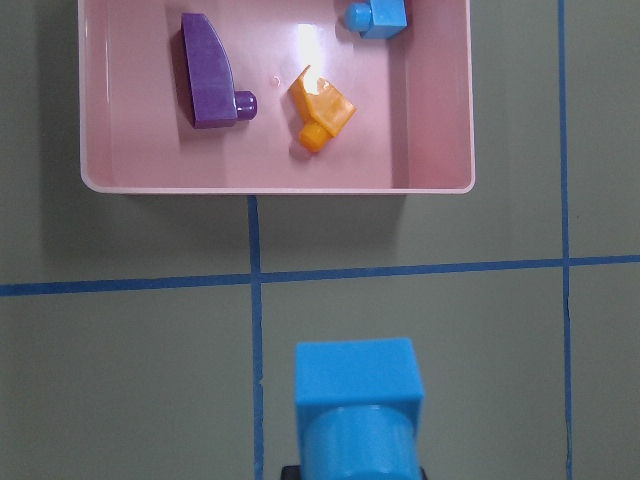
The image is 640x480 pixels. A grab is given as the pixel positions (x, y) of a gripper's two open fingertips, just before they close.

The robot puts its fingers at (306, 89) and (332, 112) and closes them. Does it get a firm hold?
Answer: No

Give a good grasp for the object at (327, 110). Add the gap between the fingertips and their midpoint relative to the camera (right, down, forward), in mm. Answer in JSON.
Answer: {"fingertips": [[279, 79], [336, 147]], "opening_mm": 87, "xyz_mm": [-12, -130, 470]}

